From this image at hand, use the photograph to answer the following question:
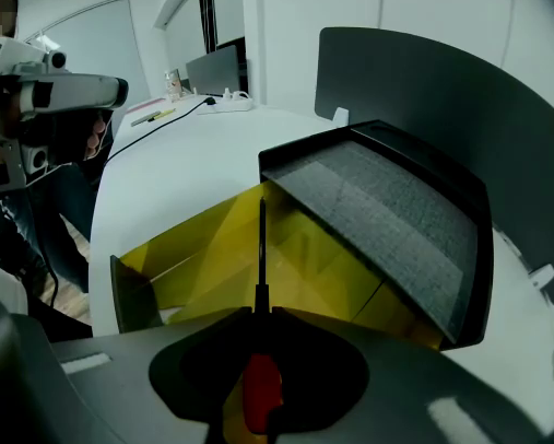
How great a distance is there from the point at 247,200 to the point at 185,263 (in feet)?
0.299

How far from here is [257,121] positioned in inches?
16.95

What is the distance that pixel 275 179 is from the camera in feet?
0.474

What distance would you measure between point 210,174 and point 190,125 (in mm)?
347

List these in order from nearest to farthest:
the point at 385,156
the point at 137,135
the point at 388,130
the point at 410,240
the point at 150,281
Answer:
the point at 410,240 < the point at 150,281 < the point at 385,156 < the point at 388,130 < the point at 137,135

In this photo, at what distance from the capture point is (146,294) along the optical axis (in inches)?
4.51

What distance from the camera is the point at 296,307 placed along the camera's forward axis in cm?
13.0

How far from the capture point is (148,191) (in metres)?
0.227

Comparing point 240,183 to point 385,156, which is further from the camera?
point 240,183

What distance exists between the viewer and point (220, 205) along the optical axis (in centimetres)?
14.3

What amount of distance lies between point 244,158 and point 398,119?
332mm

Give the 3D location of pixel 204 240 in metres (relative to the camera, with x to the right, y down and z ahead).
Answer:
(-0.073, 0.018, 0.156)

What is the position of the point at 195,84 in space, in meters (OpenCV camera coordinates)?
(-0.585, -1.034, 0.935)

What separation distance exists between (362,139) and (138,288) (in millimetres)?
297

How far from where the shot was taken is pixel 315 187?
0.139 meters

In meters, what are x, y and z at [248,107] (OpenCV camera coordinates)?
(-0.095, -0.414, 0.524)

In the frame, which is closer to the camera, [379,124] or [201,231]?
[201,231]

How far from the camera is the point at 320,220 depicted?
119 mm

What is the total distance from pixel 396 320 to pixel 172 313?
202 mm

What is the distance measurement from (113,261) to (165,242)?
47 mm

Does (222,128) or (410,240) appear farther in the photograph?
(222,128)

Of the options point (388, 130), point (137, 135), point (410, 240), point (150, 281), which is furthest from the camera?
point (137, 135)

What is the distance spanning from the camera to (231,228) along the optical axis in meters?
0.169
